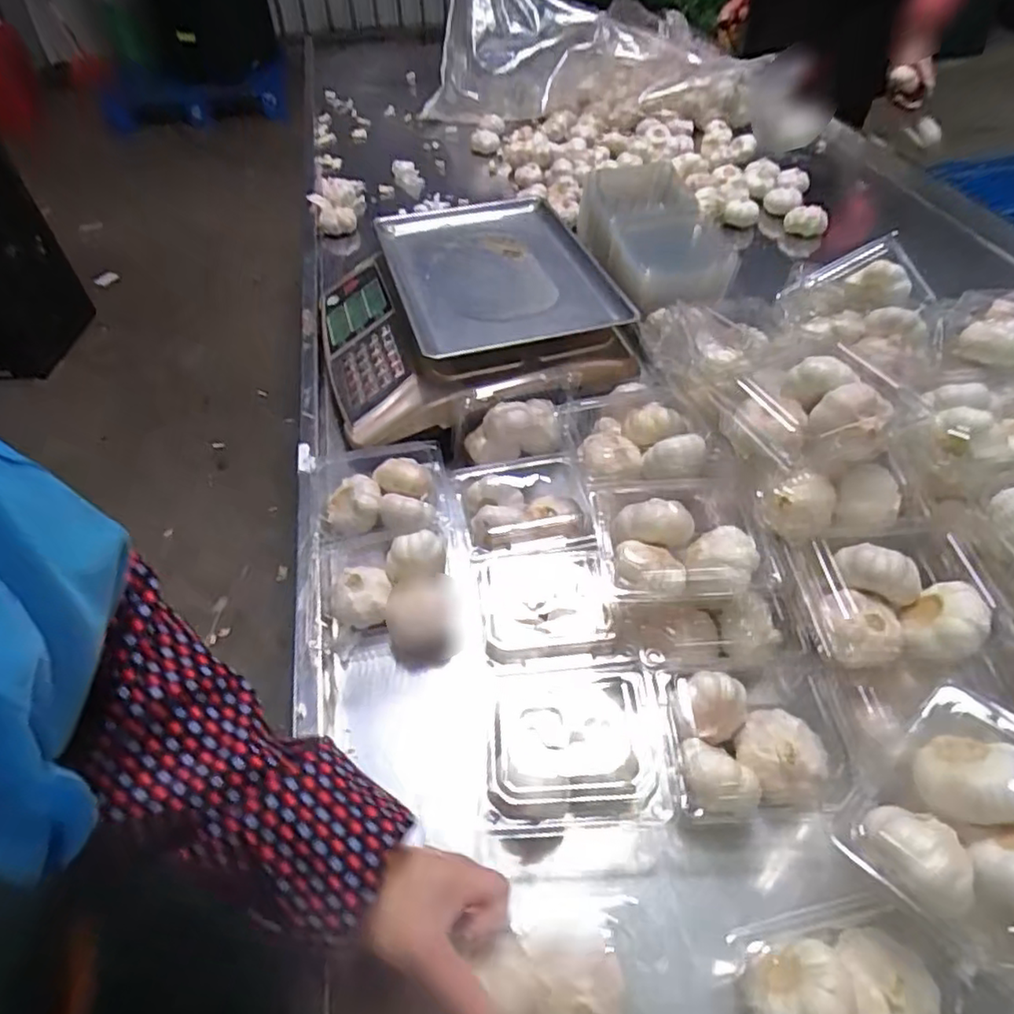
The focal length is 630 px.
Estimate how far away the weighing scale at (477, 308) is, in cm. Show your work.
Edges: (325, 370), (628, 297)
Physical span: about 38.1 cm
Span in the image = sqrt((628 - 325)^2 + (370 - 297)^2) = 312 px
Distance from the camera = focal length * physical span / span in the image = 630 * 38.1 / 312 = 76.9 cm
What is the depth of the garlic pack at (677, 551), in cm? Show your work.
Edges: (608, 555), (761, 555)
Physical span: about 12.7 cm
Span in the image = 761 - 608 = 153 px
Distance from the camera = focal length * physical span / span in the image = 630 * 12.7 / 153 = 52.3 cm
